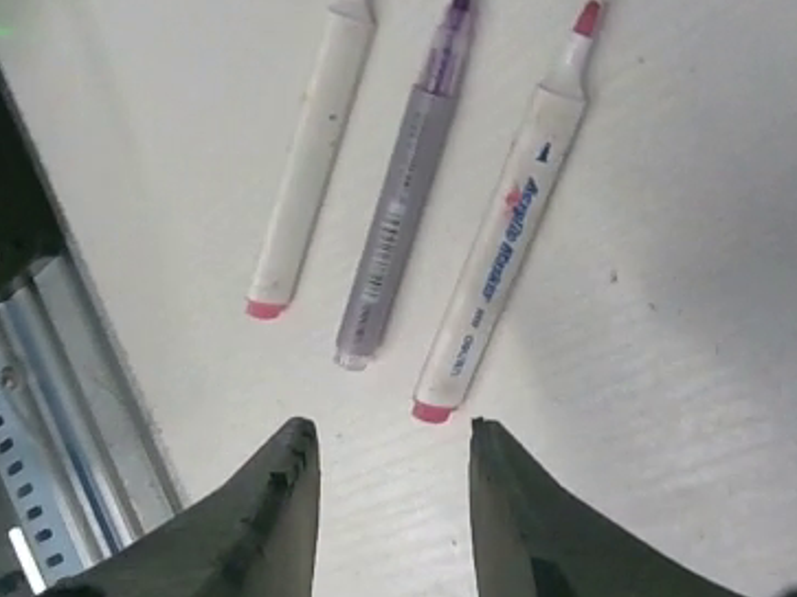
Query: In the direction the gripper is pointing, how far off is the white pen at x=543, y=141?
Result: 8.0 centimeters
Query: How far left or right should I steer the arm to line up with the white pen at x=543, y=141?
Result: Right by 3.4 centimeters
